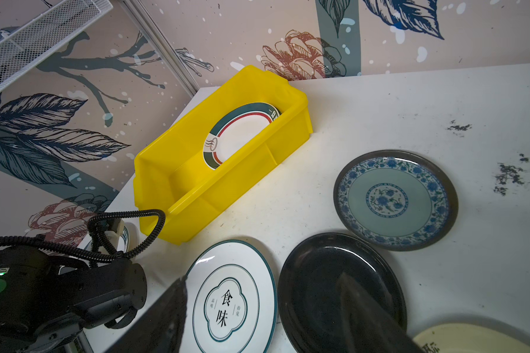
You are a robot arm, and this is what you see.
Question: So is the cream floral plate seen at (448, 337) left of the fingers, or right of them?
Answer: Right, as far as I can tell.

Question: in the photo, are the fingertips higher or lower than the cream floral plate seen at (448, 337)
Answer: The fingertips are higher in the photo.

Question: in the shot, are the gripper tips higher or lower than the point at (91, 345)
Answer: The gripper tips are higher in the shot.

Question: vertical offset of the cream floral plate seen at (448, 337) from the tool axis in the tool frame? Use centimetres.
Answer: The gripper should go 14.5 centimetres down.

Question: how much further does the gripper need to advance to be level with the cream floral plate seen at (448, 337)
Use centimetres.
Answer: About 5.2 centimetres.

